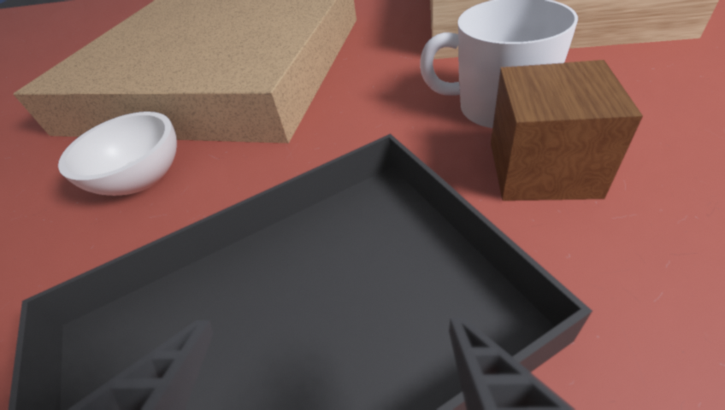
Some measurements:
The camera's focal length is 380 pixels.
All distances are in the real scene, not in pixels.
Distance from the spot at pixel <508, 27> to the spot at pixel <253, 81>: 8.1 in
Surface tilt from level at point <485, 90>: 85 degrees
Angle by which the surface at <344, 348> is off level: 0 degrees
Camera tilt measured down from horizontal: 46 degrees
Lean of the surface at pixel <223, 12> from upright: 90 degrees
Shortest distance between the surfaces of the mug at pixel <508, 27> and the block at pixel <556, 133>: 0.4 in
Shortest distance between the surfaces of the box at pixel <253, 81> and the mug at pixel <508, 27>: 4.1 in
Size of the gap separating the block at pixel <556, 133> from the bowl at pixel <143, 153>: 9.3 in
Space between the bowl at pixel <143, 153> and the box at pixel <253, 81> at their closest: 0.4 in
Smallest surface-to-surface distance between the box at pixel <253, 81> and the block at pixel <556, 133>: 6.3 in
